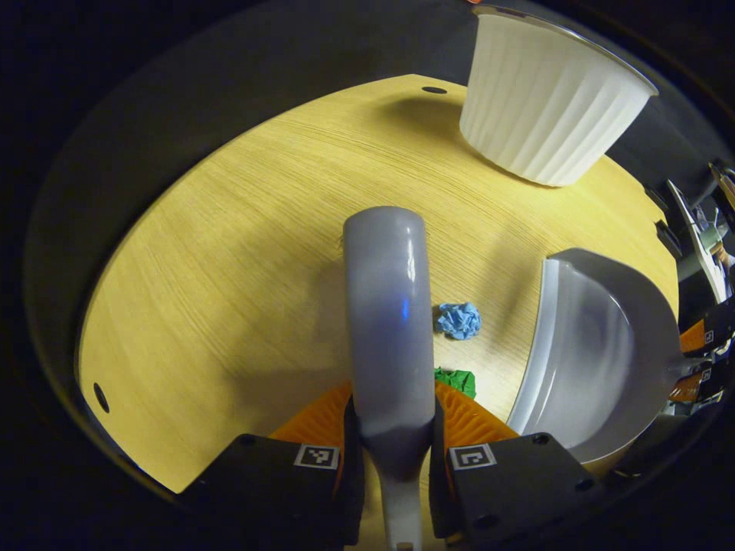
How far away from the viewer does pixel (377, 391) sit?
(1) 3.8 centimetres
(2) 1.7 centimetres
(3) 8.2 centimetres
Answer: (3)
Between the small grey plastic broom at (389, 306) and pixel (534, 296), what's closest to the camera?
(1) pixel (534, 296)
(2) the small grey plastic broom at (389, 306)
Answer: (2)
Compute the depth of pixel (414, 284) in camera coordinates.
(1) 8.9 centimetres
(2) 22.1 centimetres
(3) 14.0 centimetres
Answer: (1)
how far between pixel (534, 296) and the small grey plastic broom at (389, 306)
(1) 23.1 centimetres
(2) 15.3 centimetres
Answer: (2)
